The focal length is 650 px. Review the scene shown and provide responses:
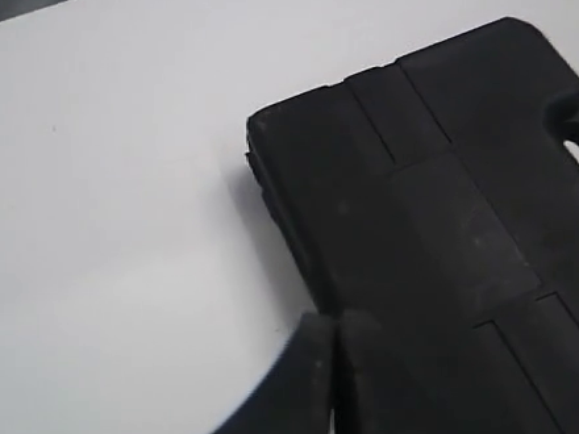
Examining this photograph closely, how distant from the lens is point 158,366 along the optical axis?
0.40 meters

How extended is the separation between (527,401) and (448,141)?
15.6 centimetres

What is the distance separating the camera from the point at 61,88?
0.52 meters

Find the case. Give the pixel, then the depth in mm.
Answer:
(477, 226), 352 mm

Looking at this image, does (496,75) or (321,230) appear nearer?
(321,230)

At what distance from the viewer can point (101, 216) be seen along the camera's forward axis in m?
0.46

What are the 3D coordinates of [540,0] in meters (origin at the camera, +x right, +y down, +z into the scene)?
(0.197, -0.171, 0.501)

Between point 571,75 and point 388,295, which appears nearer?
point 388,295

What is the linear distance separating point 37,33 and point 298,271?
0.31 m

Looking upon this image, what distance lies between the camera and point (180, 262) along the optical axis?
1.415 feet

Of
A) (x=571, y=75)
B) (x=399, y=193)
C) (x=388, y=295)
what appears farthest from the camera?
(x=571, y=75)

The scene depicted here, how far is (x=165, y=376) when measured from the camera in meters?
0.40

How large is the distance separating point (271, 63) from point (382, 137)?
0.15 meters

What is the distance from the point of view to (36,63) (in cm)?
53.4

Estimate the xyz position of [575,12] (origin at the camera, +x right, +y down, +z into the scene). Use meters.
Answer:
(0.222, -0.159, 0.492)

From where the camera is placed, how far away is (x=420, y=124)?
1.284 ft

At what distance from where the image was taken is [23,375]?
410 mm

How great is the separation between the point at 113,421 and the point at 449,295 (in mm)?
209
